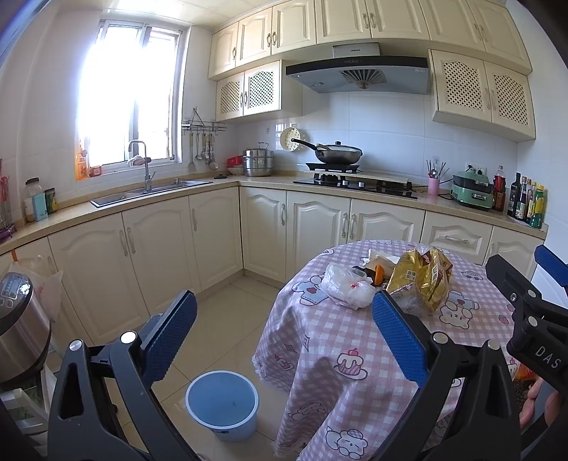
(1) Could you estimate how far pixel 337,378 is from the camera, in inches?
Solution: I'd estimate 10.0 in.
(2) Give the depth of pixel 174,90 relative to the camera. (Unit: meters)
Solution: About 1.479 m from the camera.
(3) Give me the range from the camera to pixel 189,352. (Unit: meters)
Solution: Depth: 0.987 m.
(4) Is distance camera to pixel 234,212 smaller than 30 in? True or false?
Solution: False
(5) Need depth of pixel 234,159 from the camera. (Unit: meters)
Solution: Maybe 1.966 m.
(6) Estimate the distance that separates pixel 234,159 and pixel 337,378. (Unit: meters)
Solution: Best guess: 2.002 m.
